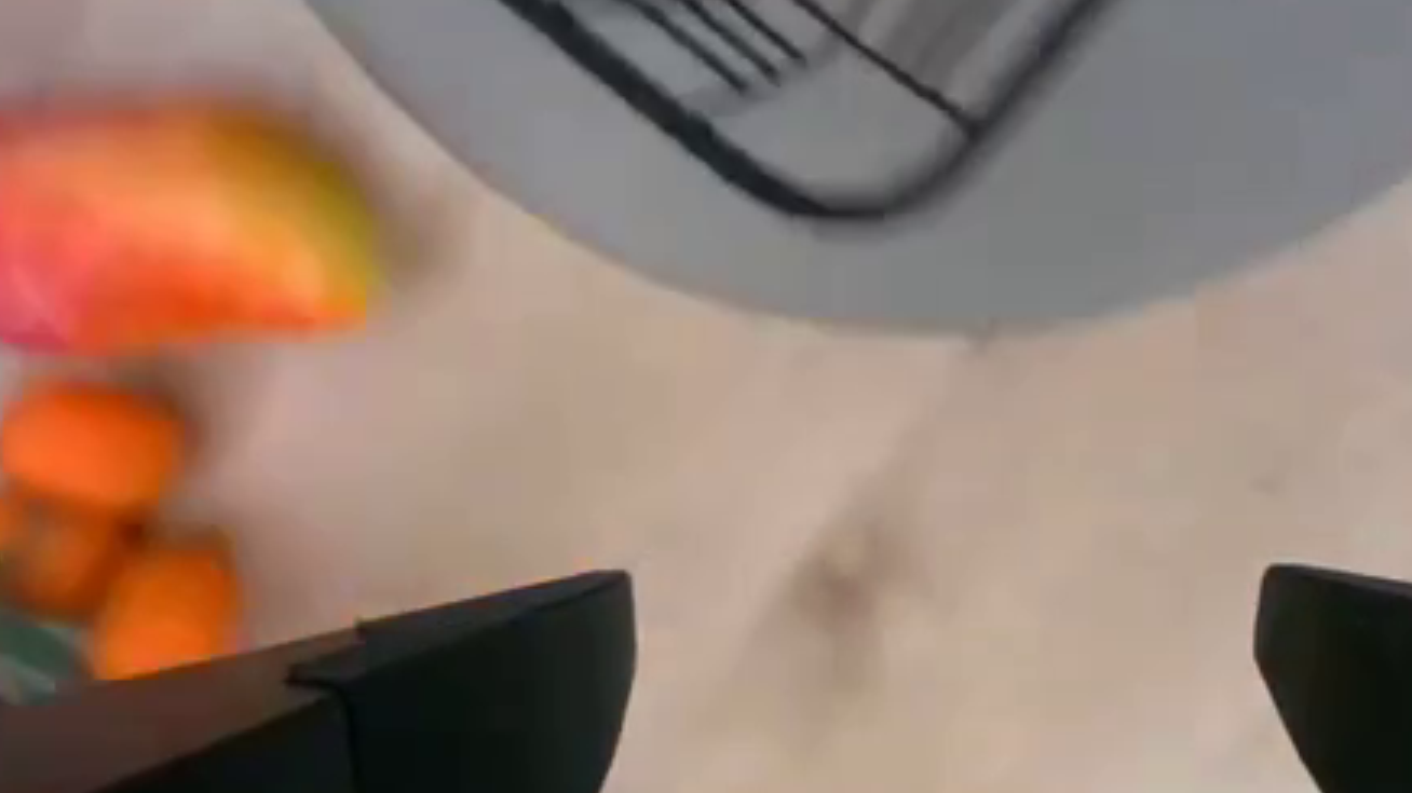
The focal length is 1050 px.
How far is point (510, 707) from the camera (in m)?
0.082
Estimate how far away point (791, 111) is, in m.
0.269
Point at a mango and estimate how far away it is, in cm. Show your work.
Pixel: (114, 224)
Endpoints: (102, 105), (119, 350)
Apparent span = sqrt((119 - 102)^2 + (350 - 105)^2) = 246 px
Real span: about 5.7 cm
Distance = focal length * real span / apparent span = 1050 * 5.7 / 246 = 24.3 cm
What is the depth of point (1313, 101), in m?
0.261
